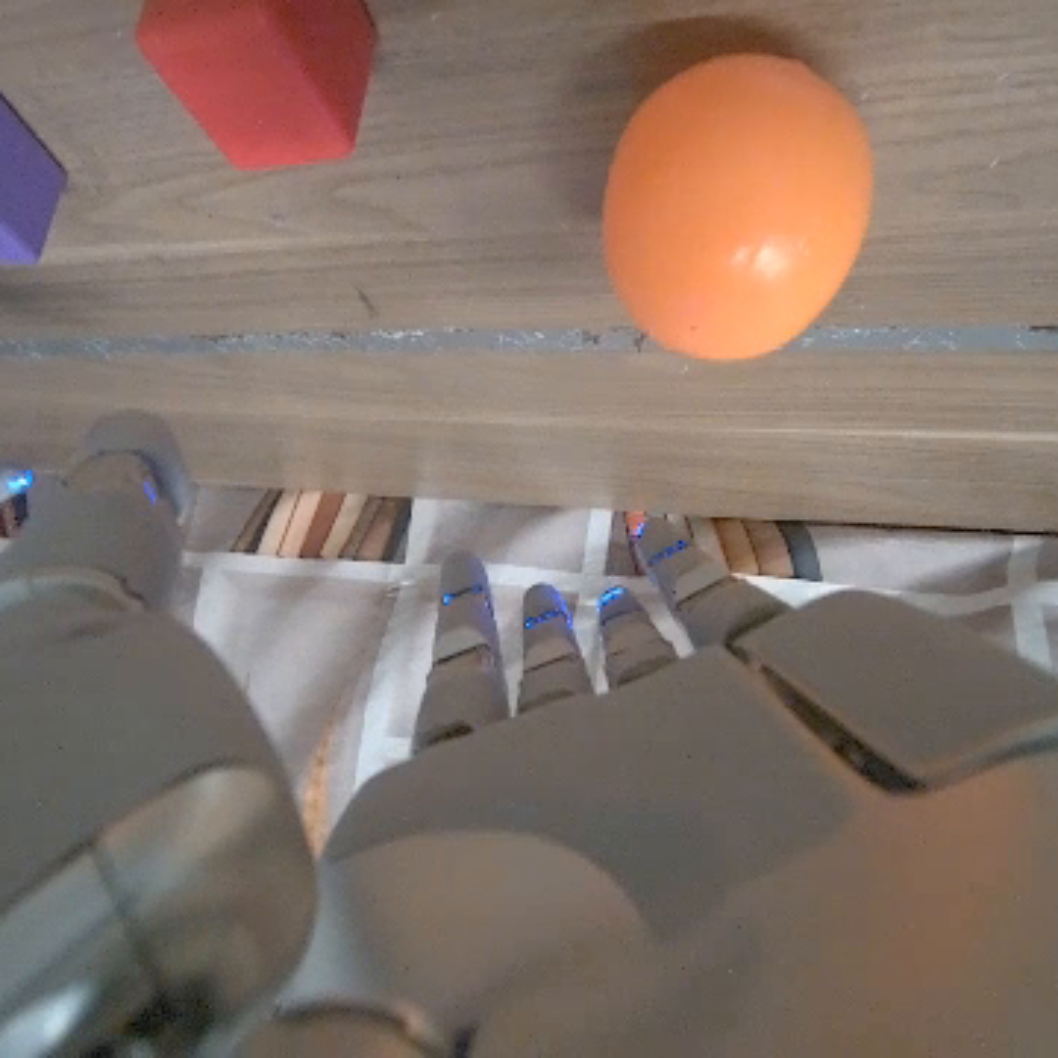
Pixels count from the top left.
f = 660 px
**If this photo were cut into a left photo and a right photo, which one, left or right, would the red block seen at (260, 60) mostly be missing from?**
Right

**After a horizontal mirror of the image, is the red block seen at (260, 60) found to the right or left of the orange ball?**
Right

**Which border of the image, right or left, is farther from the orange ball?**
Left

